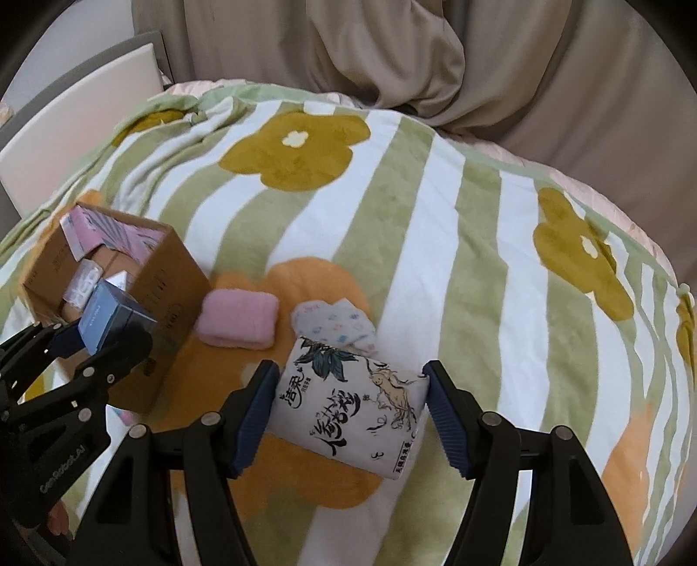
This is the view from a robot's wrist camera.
Input: what is distance of the cardboard box near (170, 287) to the camera
Measure in inches. Roughly is fine.
Output: 8 in.
Input: How far into the scene is the surface at (206, 154), counting from the camera? Measure in inches. Roughly is fine.
Output: 16 in.
Input: Checking: how far is the surface at (212, 308) from my camera right now? Measure in inches. Roughly is fine.
Output: 9 in.
Input: If you stretched a string from the surface at (436, 222) straight to the cardboard box near (170, 287), how long would it be? Measure in inches. Roughly is fine.
Output: 13 in.
